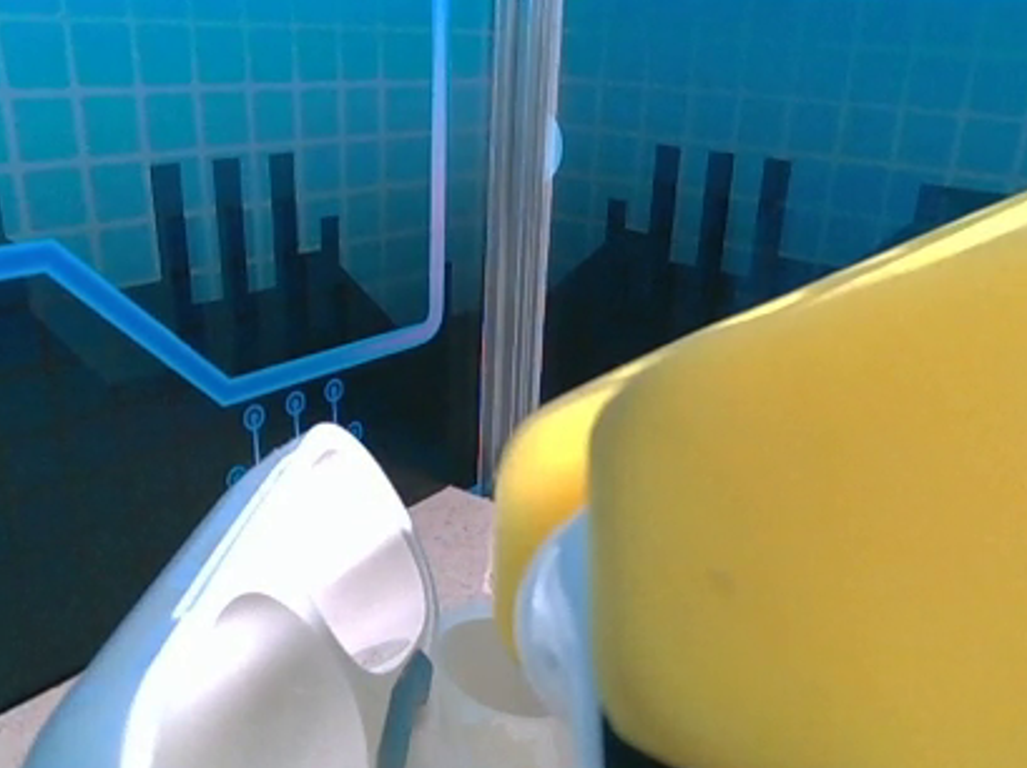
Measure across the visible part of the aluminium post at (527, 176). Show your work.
Real span ≈ 5.0 cm
Edges: (489, 175), (552, 177)
Span in the image = √((552 − 489)² + (177 − 175)²) = 63 px
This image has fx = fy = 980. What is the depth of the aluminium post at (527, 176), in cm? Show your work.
Distance = focal length × real span ÷ span in the image = 980 × 5.0 ÷ 63 = 77.8 cm
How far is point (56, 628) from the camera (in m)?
0.58
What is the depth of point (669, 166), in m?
0.73
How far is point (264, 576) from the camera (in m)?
0.07
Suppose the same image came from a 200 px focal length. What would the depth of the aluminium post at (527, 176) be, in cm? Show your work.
Distance = focal length × real span ÷ span in the image = 200 × 5.0 ÷ 63 = 15.9 cm
